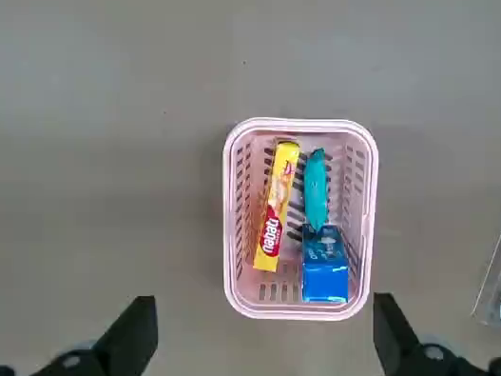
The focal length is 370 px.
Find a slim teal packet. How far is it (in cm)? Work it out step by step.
Pixel: (315, 186)
Edge pixels: (315, 150), (315, 228)
Size in the image = 228 - 150 = 78 px
Physical size: about 12.8 cm
Distance from the camera = focal length * physical size / size in the image = 370 * 12.8 / 78 = 60.7 cm
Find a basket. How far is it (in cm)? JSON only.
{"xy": [297, 124], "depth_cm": 46.4}
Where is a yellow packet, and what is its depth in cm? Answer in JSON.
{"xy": [276, 206], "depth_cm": 54.2}
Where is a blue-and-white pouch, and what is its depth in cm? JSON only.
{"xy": [324, 267], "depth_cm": 47.9}
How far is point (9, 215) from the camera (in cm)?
64.5
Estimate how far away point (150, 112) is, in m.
0.614
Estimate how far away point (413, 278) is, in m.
0.663
